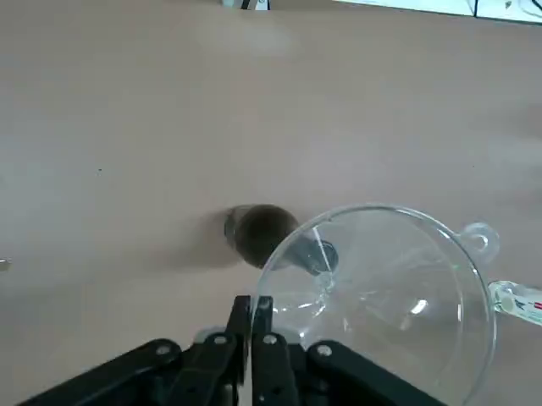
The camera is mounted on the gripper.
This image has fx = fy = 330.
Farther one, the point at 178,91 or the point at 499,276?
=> point at 499,276
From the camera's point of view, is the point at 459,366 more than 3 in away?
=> yes
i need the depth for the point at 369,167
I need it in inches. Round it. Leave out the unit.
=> 24
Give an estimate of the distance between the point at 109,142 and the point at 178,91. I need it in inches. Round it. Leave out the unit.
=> 5
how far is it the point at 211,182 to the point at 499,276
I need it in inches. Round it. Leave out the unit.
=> 25
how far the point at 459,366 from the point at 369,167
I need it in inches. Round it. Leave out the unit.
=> 18
